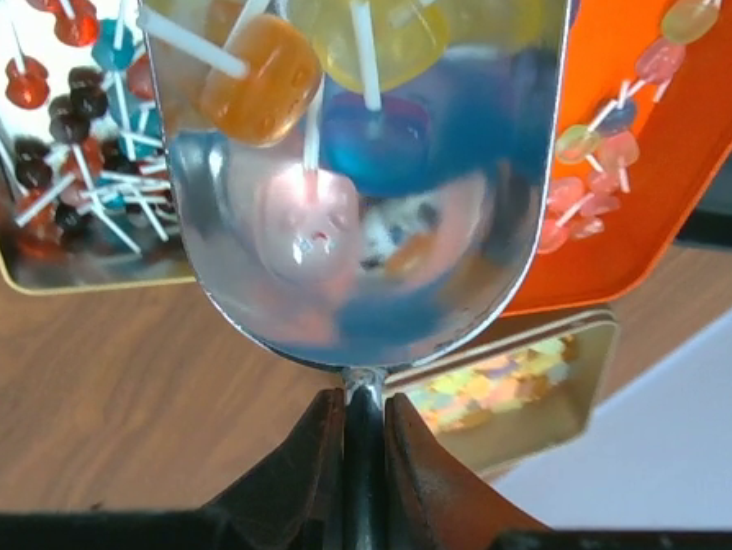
What's the camera depth reading for the spot at pixel [731, 221]? A rough figure will do. Don't use digits.
forty-four centimetres
How far would I have to move to get from the spot at pixel [313, 392] to the spot at pixel [122, 82] in a straight line? A rough figure will do. Don't use digits.
twenty-eight centimetres
The spot at pixel [84, 172] closer than the spot at pixel [313, 392]? Yes or no?
yes
